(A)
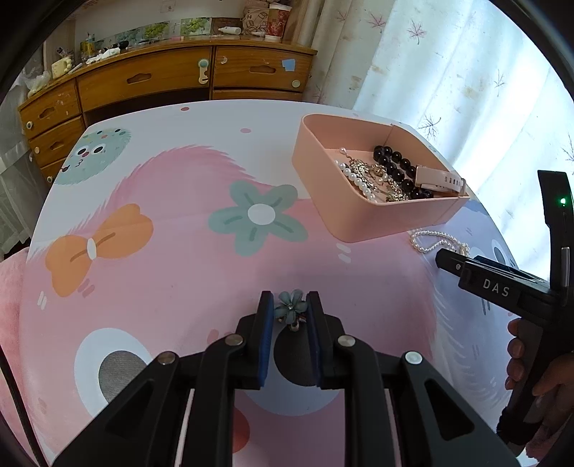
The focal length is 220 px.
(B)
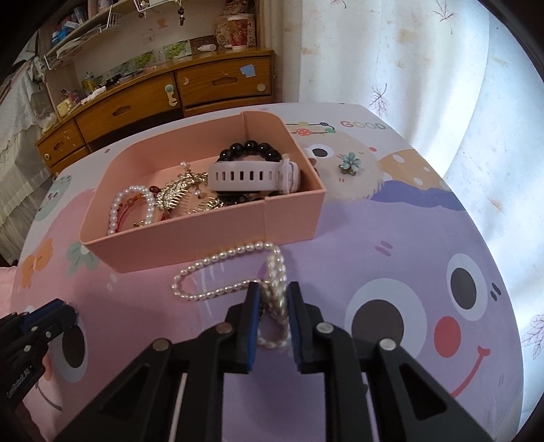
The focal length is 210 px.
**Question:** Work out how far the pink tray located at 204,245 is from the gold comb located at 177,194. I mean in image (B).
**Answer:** about 0.076 metres

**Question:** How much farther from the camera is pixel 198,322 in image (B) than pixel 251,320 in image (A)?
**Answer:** 0.028 metres

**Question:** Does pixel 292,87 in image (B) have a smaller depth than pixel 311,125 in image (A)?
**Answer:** no

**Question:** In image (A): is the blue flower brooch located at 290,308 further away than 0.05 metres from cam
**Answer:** yes

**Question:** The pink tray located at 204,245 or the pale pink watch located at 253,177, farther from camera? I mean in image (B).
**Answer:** the pink tray

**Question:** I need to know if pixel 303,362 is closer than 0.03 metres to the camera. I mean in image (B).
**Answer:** no

